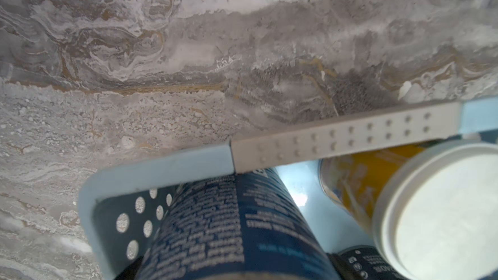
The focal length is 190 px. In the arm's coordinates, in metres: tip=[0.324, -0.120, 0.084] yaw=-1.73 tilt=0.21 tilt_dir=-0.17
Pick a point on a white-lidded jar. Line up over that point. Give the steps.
White-lidded jar: at (442, 218)
Spot straight below the gripper: (236, 194)
Offset right in the image ≈ 0.085 m
Offset up in the image ≈ 0.029 m, after correcting for the viewing angle (in raw pixels, the point is below the landing spot)
Image right, in the arm's axes = (cos(yaw), sin(yaw)) = (cos(-1.73), sin(-1.73)) = (-0.159, -0.987)
Image up, in the arm's axes = (-sin(yaw), cos(yaw)) = (0.987, -0.159)
Move = offset right × image right + offset up × image up = 0.085 × (-0.159, -0.987) + 0.029 × (0.987, -0.159) = (0.015, -0.089) m
Goal = tip + move = (0.324, -0.120) + (0.015, -0.089) = (0.339, -0.209) m
Length of the move = √(0.015² + (-0.089)²) = 0.090 m
Already lined up (within 0.02 m)? 0.090 ≥ 0.02, so no
